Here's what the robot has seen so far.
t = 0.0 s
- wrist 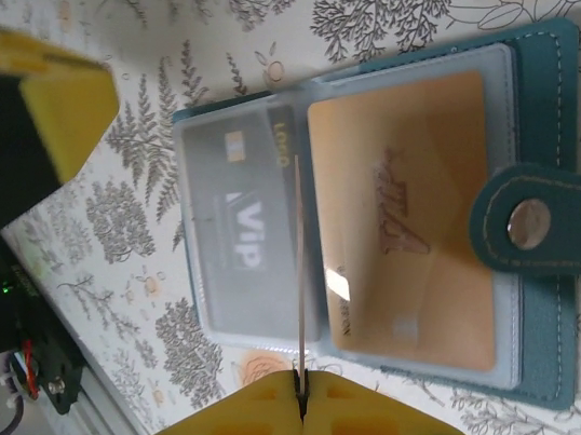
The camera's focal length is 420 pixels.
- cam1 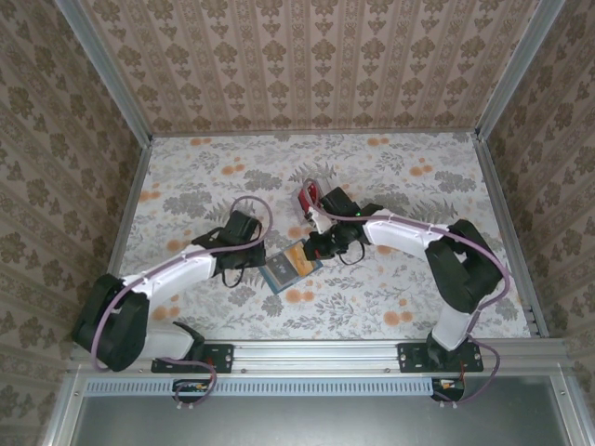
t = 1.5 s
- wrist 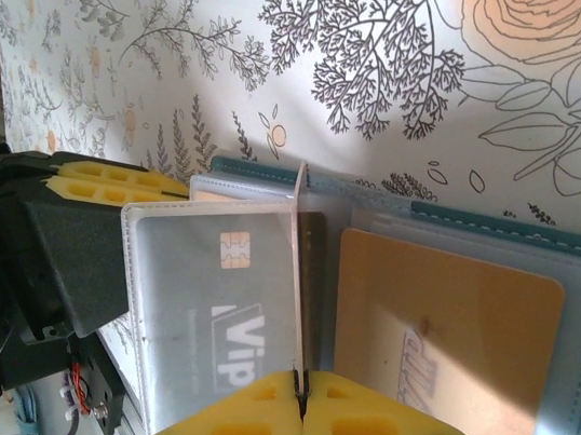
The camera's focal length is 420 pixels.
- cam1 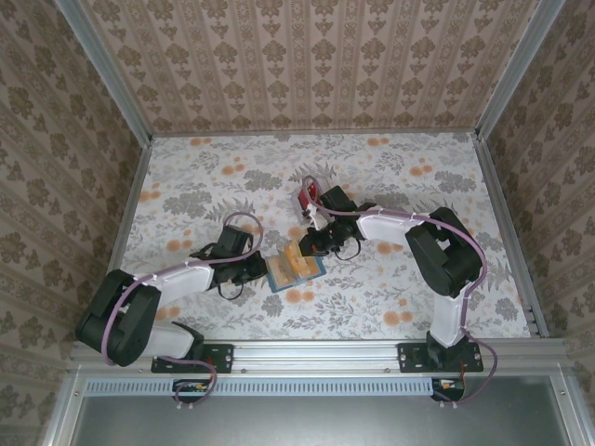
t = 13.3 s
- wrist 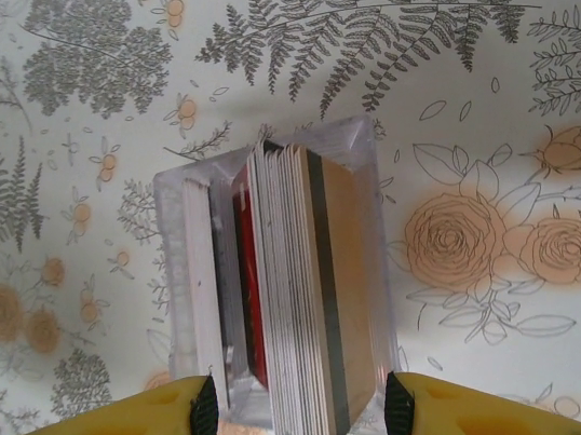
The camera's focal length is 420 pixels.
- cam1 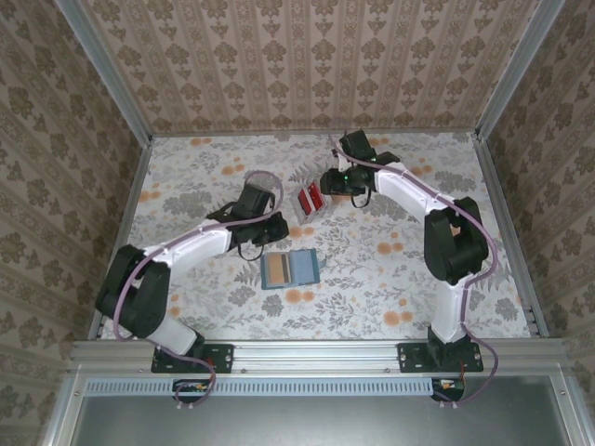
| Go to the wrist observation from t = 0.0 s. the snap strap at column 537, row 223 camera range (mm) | 80 |
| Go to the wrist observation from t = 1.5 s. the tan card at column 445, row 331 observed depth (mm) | 101 |
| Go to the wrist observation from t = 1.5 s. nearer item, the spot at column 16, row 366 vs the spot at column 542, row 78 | spot at column 542, row 78 |
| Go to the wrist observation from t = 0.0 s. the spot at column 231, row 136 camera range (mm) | 160 |
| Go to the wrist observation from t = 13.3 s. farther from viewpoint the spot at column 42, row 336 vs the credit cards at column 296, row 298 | spot at column 42, row 336 |
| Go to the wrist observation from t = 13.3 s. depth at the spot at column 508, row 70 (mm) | 174 |
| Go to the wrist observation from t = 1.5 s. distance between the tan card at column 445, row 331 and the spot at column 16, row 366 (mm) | 367 |
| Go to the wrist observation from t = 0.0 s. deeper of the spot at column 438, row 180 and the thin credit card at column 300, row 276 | thin credit card at column 300, row 276 |
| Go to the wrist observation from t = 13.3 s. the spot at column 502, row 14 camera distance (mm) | 176 |
